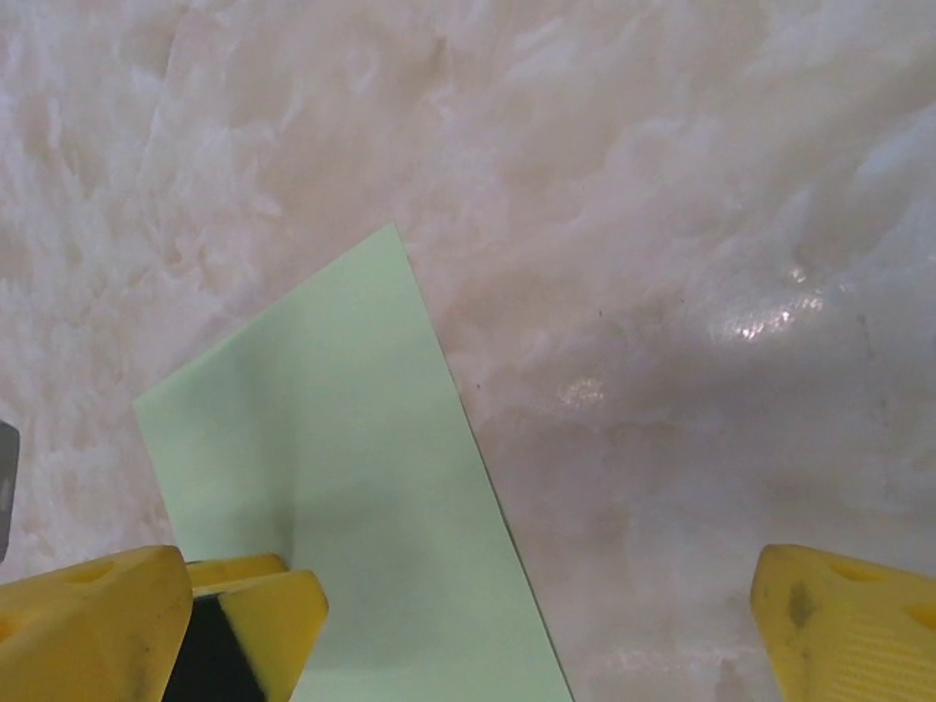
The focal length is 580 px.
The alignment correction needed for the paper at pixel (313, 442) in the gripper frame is 58 mm to the left and 51 mm down.
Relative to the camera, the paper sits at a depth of 217 mm.
